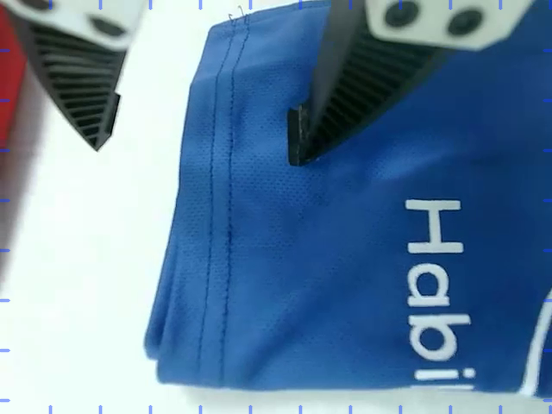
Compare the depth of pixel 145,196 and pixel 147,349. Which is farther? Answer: pixel 145,196
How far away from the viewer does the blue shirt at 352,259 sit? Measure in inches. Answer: Looks like 4.9 inches.
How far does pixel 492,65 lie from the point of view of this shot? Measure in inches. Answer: Somewhere near 5.4 inches.
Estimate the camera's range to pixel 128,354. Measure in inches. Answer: Looks like 4.9 inches.
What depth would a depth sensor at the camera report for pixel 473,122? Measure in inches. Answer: Depth: 5.3 inches.
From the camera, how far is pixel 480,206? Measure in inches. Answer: Estimated at 5.0 inches.
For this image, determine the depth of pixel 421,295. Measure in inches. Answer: 4.8 inches or so.
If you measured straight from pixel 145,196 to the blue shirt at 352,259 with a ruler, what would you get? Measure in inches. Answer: Close to 3.1 inches.
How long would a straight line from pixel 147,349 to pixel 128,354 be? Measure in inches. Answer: approx 0.3 inches
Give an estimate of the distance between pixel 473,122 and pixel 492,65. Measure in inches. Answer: Close to 0.9 inches.
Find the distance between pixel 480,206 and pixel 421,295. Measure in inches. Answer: Close to 1.4 inches.
